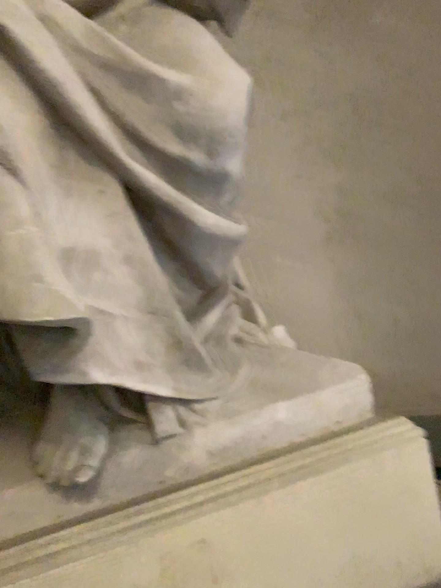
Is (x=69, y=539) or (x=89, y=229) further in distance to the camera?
(x=69, y=539)

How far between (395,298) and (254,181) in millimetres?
873

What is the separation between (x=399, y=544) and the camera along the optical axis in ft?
4.83

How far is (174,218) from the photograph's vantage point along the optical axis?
4.08 ft

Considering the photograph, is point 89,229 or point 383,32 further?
point 383,32

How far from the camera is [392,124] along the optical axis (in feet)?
7.19

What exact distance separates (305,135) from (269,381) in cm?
134

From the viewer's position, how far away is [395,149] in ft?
7.23

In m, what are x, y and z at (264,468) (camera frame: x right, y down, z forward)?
(0.12, 0.49, 1.37)

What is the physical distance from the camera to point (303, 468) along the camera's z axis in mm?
1395

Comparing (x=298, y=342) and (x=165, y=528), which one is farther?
(x=298, y=342)

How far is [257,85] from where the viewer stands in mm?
2408

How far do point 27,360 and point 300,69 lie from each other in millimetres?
1989

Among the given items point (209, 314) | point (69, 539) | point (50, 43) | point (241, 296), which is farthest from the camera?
point (241, 296)

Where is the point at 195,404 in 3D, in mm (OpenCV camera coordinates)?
(-75, 323, 1418)

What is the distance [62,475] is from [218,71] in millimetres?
1074

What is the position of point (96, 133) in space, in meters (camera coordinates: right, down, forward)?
(-0.26, -0.34, 1.04)

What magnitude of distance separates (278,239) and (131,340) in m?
1.36

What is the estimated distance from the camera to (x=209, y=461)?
4.61 feet

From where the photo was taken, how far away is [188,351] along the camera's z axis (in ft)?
4.51

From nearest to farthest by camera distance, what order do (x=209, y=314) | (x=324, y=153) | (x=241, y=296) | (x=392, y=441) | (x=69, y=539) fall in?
(x=69, y=539) → (x=392, y=441) → (x=209, y=314) → (x=241, y=296) → (x=324, y=153)

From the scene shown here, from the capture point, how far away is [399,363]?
232 cm

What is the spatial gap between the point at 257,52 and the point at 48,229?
5.94 ft
